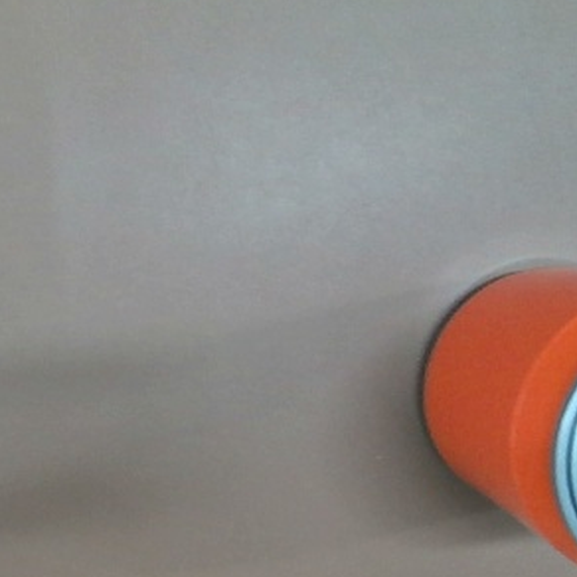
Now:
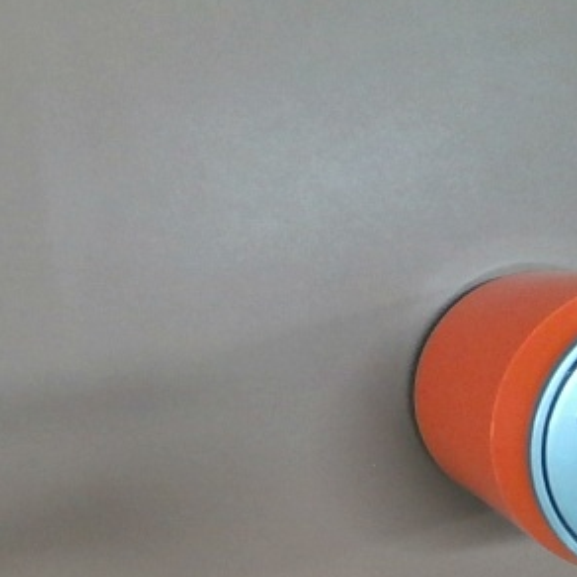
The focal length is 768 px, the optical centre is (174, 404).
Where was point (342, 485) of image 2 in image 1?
[345, 476]
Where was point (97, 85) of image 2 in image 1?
[114, 49]
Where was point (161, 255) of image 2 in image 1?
[171, 231]
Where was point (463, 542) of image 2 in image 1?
[463, 539]
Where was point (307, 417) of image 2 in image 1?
[313, 406]
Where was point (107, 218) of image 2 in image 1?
[117, 189]
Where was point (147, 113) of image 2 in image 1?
[164, 81]
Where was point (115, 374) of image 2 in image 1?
[118, 352]
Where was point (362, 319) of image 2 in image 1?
[375, 307]
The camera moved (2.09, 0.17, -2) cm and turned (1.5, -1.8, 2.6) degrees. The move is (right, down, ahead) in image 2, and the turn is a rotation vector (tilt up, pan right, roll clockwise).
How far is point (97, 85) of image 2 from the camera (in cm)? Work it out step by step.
Same point in image 1: (114, 49)
Lens distortion: small
With the camera's turn undone = (114, 49) rotated by (-1.5, 1.8, -2.6) degrees = (123, 76)
Shift in x = 123 − 97 = 26 px
Pixels from centre = 123 − 174 = -51 px
Depth = (focal length × move right − pixels from centre × move ahead) / shift = (768 × 2.09 − (-51) × (-2)) / 26 = (1605.12 − 102) / 26 = 1503.12 / 26 = 57.8 cm
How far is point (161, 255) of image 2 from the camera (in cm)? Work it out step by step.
Same point in image 1: (171, 231)
Lens distortion: small
With the camera's turn undone = (171, 231) rotated by (-1.5, 1.8, -2.6) degrees = (188, 252)
Shift in x = 188 − 161 = 27 px
Pixels from centre = 188 − 174 = 14 px
Depth = (focal length × move right − pixels from centre × move ahead) / shift = (768 × 2.09 − 14 × (-2)) / 27 = (1605.12 − (-28)) / 27 = 1633.12 / 27 = 60.5 cm
